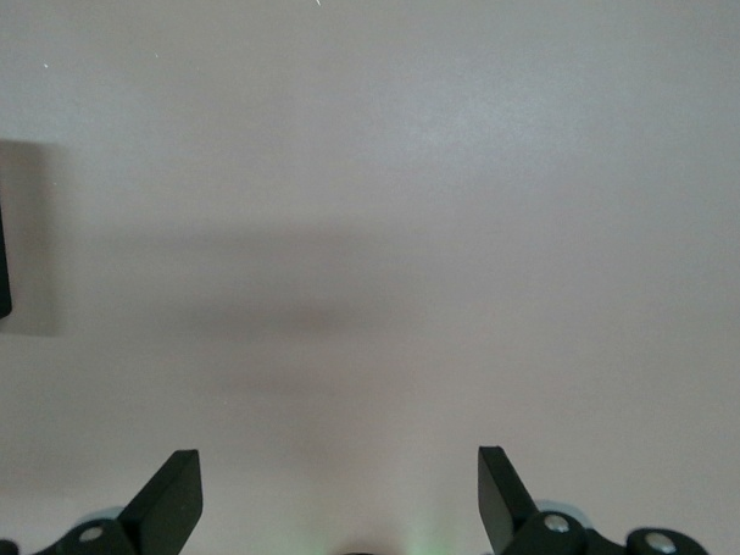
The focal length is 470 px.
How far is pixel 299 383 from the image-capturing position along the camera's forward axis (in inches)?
24.83

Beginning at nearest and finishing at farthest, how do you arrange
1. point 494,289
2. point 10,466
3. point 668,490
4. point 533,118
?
1. point 533,118
2. point 494,289
3. point 668,490
4. point 10,466

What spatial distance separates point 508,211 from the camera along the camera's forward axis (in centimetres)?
56.5

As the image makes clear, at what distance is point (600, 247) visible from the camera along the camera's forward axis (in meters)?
0.568

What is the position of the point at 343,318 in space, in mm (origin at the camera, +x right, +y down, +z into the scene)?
(-35, 53, 606)

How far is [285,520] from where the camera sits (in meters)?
0.682

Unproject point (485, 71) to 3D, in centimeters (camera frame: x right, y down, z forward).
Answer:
(13.0, -23.2, 53.2)

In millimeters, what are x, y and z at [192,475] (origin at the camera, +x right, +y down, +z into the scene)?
(-54, 60, 142)

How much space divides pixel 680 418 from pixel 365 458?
0.422 m

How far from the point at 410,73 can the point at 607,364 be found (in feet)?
1.423

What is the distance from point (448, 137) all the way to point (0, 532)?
878 millimetres

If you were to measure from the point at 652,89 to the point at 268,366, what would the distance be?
1.864 feet

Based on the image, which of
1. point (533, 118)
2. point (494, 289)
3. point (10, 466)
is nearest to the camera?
point (533, 118)

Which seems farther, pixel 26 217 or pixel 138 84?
pixel 26 217

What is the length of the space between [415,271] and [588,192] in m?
0.224

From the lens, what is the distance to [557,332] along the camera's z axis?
1.949 ft

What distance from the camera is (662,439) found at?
61.8 cm

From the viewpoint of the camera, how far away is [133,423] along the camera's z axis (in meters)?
0.660

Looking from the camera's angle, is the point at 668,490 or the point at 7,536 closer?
the point at 668,490

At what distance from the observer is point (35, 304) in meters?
0.627

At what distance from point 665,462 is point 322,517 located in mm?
480

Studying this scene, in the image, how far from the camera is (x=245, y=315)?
613mm

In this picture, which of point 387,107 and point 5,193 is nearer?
point 387,107
